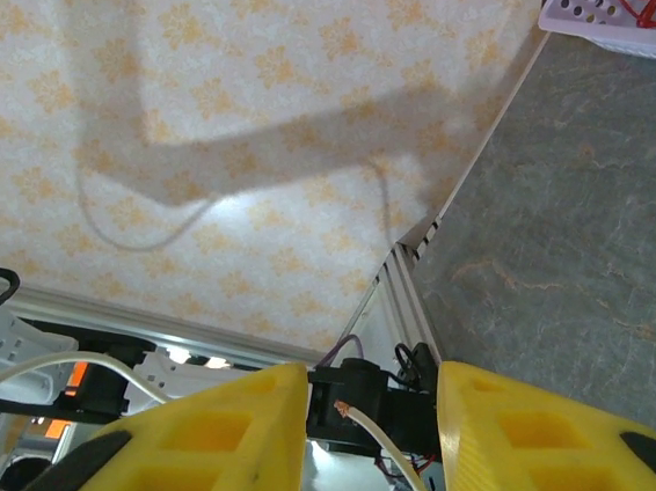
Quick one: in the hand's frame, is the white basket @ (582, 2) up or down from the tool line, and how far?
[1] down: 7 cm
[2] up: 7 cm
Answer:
[2] up: 7 cm
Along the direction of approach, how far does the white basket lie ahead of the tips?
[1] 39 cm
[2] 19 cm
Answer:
[1] 39 cm
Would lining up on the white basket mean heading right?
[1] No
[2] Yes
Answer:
[2] Yes
